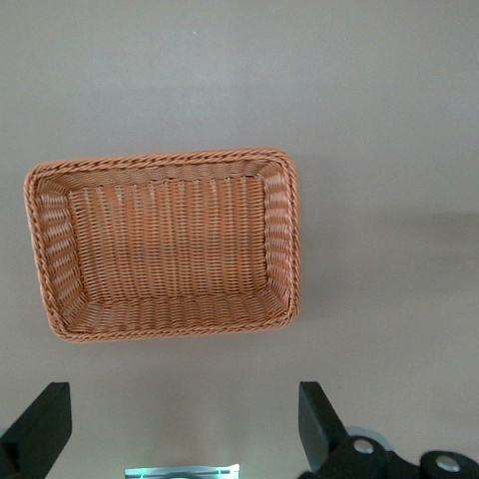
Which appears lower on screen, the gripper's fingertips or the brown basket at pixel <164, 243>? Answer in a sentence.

In the photo, the gripper's fingertips appear lower than the brown basket at pixel <164, 243>.

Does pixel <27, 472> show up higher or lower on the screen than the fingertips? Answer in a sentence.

In the image, pixel <27, 472> appears lower than the fingertips.

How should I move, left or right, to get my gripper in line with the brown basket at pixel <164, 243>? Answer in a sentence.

Pretty sure it's left.

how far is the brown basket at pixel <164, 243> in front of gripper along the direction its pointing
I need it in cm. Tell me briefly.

The brown basket at pixel <164, 243>: 40.0 cm.

